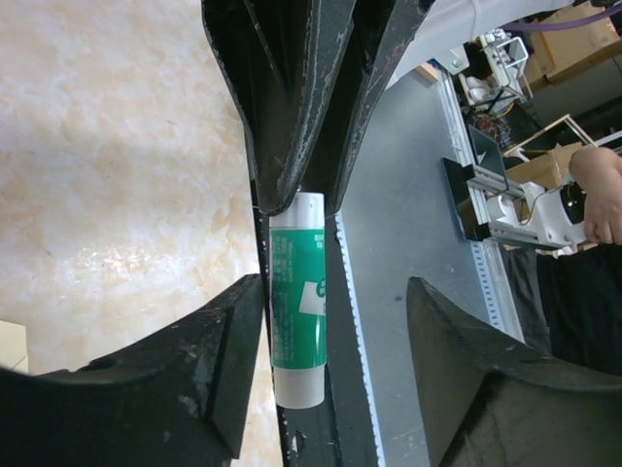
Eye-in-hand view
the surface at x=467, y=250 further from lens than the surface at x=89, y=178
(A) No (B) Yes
B
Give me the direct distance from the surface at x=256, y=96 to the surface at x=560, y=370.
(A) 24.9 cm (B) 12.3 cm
B
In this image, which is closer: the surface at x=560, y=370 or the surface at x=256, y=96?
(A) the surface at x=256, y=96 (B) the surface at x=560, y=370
B
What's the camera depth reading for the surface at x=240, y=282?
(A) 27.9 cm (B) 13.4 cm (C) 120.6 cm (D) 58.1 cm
B
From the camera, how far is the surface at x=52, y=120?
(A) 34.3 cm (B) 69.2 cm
A
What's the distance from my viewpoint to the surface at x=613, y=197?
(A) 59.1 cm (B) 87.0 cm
B
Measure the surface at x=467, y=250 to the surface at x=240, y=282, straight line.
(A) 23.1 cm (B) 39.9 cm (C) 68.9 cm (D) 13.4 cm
C
